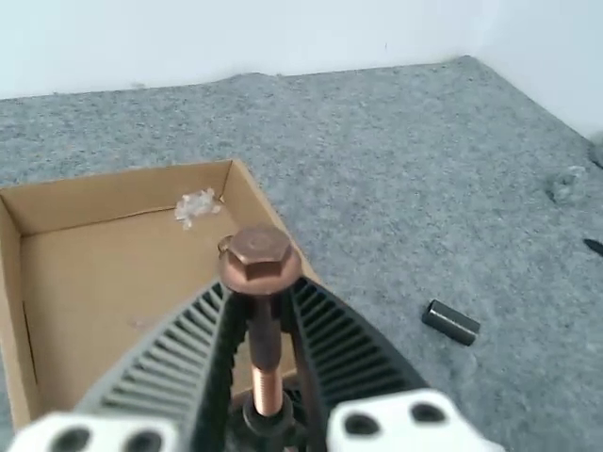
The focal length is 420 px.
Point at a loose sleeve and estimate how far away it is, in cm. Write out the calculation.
Position in the image: (451, 323)
Edge pixels: (444, 334), (457, 311)
Size in the image = √((457 − 444)² + (334 − 311)²) = 26 px
Actual size ≈ 1.8 cm
Depth = focal length × actual size / size in the image = 420 × 1.8 / 26 = 29.1 cm
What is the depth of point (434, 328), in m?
0.294
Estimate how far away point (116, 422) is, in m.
0.073
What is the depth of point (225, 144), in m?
0.382
